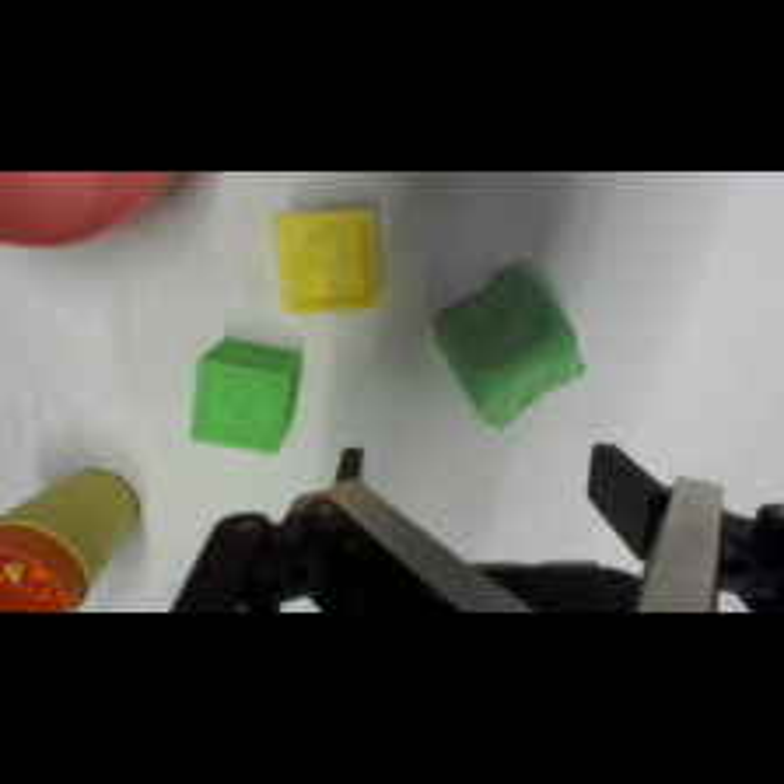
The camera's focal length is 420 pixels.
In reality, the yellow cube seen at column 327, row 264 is 5.3 cm wide.
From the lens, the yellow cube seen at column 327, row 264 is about 24.1 cm away.
